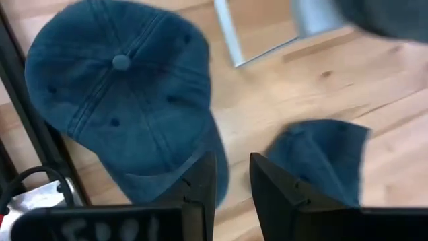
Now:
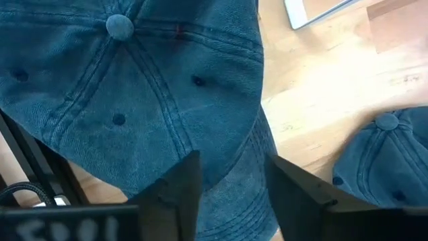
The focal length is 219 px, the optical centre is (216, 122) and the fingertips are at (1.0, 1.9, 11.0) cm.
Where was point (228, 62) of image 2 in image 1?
[190, 88]
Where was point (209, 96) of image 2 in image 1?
[177, 109]
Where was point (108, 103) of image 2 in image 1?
[108, 111]
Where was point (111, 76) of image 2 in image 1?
[111, 93]
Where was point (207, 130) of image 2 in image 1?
[176, 130]
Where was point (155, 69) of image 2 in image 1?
[142, 91]
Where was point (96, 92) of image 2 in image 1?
[99, 103]
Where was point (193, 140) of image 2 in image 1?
[166, 134]
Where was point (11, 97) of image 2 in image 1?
[48, 104]
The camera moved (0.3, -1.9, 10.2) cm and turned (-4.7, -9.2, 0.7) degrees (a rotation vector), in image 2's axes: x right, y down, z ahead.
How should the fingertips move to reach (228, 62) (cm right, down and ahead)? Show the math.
In image 1: (190, 88)
Lens distortion: small
With the camera's turn undone = (190, 88) rotated by (4.7, 9.2, -0.7) degrees = (225, 70)
Shift in y = 70 - 62 = 8 px, too small to triangulate
Depth by eye ≈ 14.0 cm
Right of the camera = (x - centre x) * depth / focal length = (228 - 216) * 14.0 / 219 = 0.8 cm
Down from the camera = (y - centre y) * depth / focal length = (62 - 122) * 14.0 / 219 = -3.8 cm
From the fingertips = (right, down, depth) - fingertips = (0.8, -3.8, 14.0) - (1.0, 1.9, 11.0) = (-0.2, -5.7, 3.0) cm
Would closing now pinch that exact spot? no
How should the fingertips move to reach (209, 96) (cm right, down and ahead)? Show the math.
In image 1: (177, 109)
Lens distortion: small
With the camera's turn undone = (177, 109) rotated by (4.7, 9.2, -0.7) degrees = (212, 91)
Shift in y = 91 - 96 = -5 px, too small to triangulate
Depth by eye ≈ 14.5 cm
Right of the camera = (x - centre x) * depth / focal length = (209 - 216) * 14.5 / 219 = -0.5 cm
Down from the camera = (y - centre y) * depth / focal length = (96 - 122) * 14.5 / 219 = -1.7 cm
From the fingertips = (right, down, depth) - fingertips = (-0.5, -1.7, 14.5) - (1.0, 1.9, 11.0) = (-1.5, -3.6, 3.5) cm
Would closing now pinch that exact spot? no
